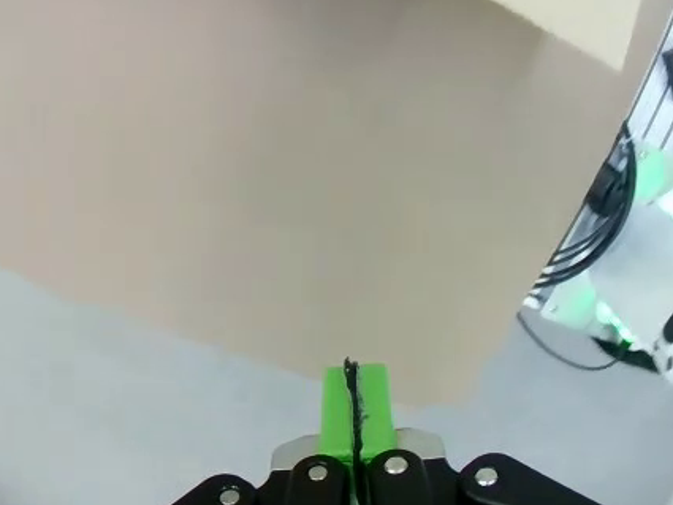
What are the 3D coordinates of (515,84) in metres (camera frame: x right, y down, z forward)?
(0.135, -0.124, 0.402)

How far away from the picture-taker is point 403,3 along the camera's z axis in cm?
37.6

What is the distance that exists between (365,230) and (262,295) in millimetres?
106

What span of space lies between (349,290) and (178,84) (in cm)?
21.7

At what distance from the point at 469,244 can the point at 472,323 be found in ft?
0.260

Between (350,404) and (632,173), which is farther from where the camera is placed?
(632,173)

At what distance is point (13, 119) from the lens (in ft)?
1.342

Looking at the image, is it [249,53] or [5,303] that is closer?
[249,53]

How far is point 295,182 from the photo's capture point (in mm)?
438

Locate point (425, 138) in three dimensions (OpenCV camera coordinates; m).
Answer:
(0.067, -0.085, 0.422)

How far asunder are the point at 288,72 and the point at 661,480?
6.285 ft

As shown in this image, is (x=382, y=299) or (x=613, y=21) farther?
(x=382, y=299)

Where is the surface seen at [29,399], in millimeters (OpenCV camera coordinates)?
(-1016, 502, 1681)

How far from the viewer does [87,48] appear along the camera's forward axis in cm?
38.5

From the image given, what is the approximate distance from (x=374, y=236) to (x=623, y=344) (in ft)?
1.349

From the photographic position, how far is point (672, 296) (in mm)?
474

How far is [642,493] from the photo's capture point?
5.437 ft

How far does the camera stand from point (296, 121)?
0.415m

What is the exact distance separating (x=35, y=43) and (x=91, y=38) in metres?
0.049

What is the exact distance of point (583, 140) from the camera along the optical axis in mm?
421

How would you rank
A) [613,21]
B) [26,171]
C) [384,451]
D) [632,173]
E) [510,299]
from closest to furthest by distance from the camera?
[384,451] < [613,21] < [26,171] < [510,299] < [632,173]

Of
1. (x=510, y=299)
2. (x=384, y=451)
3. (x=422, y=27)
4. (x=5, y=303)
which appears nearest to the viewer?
(x=384, y=451)

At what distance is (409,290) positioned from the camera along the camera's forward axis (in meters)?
0.482
